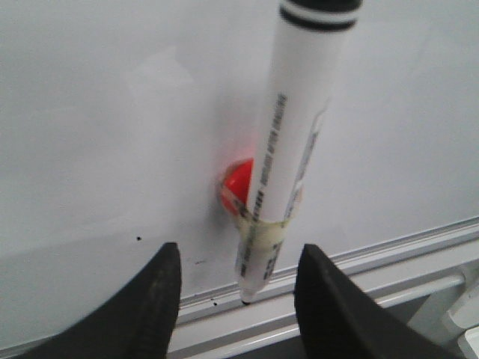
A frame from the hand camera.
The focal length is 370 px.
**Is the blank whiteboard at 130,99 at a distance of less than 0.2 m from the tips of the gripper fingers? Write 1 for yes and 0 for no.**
1

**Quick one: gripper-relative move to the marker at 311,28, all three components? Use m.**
0.014 to the right, 0.071 up and 0.019 back

